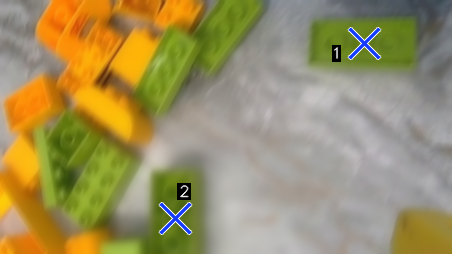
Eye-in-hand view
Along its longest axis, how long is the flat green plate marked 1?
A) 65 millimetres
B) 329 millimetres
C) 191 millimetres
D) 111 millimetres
A)
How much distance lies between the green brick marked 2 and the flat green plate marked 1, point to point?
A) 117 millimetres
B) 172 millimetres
B)
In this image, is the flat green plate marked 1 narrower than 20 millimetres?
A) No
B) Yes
A)
